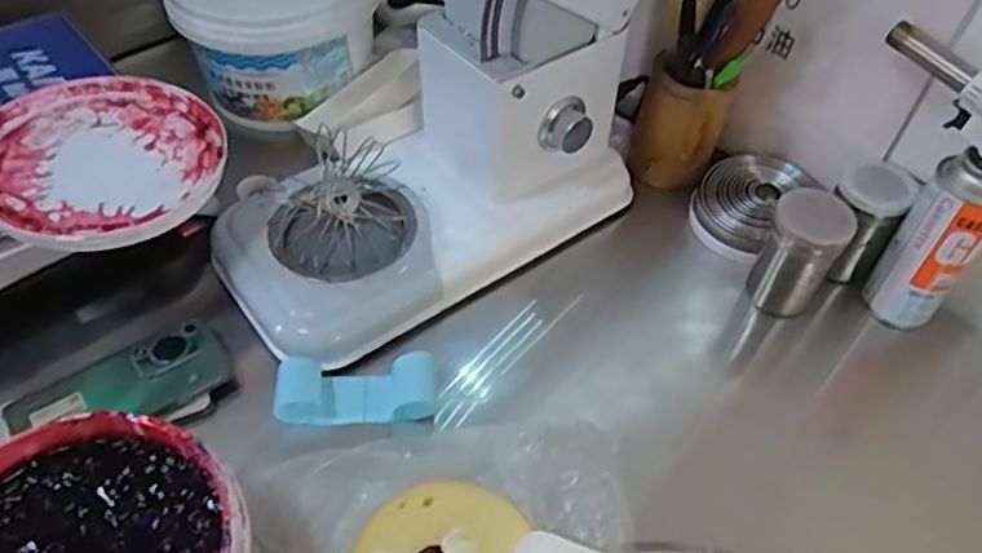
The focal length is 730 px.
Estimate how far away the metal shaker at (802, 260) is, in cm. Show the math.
Endpoints: (833, 193), (757, 307)
Actual span ~ 13.1 cm
Span in pixels = sqrt((833 - 757)**2 + (307 - 193)**2) = 137 px
Distance = focal length * actual span / span in pixels = 730 * 13.1 / 137 = 69.8 cm
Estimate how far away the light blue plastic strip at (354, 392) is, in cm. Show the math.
Endpoints: (274, 393), (438, 385)
Actual span ~ 13.9 cm
Span in pixels = sqrt((438 - 274)**2 + (393 - 385)**2) = 164 px
Distance = focal length * actual span / span in pixels = 730 * 13.9 / 164 = 61.9 cm
